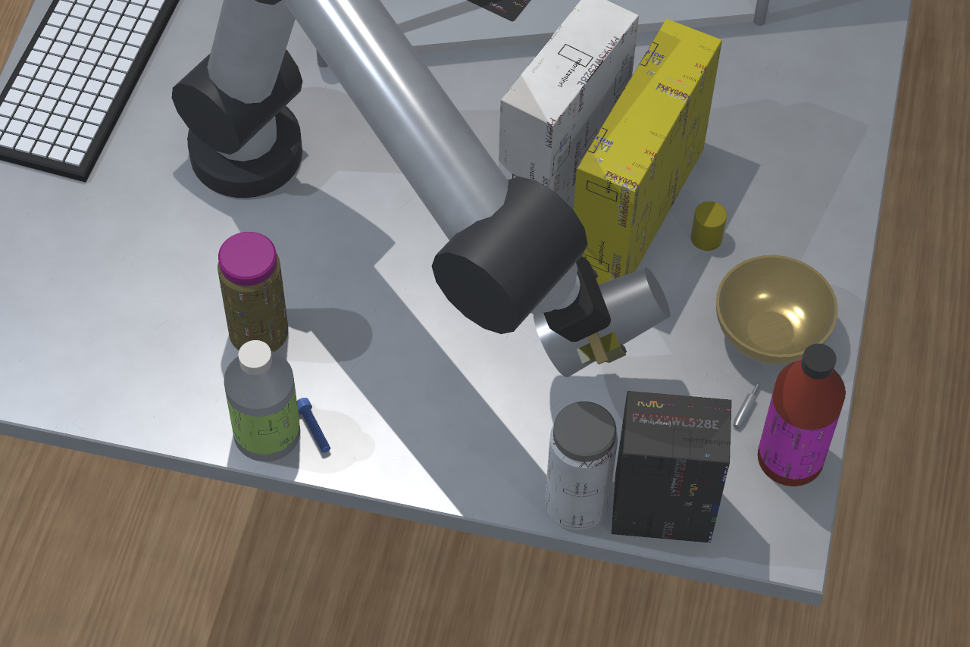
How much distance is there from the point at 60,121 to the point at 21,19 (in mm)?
1367

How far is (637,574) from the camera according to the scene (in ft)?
9.533

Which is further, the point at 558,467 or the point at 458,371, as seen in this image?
the point at 458,371

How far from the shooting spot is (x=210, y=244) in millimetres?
2101

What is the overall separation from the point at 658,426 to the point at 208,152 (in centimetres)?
60.9

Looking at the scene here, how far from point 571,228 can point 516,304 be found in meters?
0.085

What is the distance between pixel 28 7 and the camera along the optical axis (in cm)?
346.8

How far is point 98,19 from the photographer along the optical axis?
88.27 inches

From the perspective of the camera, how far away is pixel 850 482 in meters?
2.991

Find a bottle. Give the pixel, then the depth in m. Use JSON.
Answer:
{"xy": [802, 417], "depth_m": 1.849}

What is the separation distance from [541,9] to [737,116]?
254 mm

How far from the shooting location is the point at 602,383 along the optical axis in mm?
2016

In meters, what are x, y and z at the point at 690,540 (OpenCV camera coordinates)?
(0.196, 0.206, 1.921)

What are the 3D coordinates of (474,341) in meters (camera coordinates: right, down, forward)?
(-0.010, 0.018, 2.041)

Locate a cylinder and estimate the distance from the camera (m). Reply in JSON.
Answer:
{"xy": [708, 226], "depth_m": 2.069}

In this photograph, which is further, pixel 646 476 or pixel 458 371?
pixel 458 371

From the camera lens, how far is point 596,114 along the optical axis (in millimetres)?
2009

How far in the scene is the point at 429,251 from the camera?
2100 millimetres

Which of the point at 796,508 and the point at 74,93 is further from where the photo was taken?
the point at 74,93
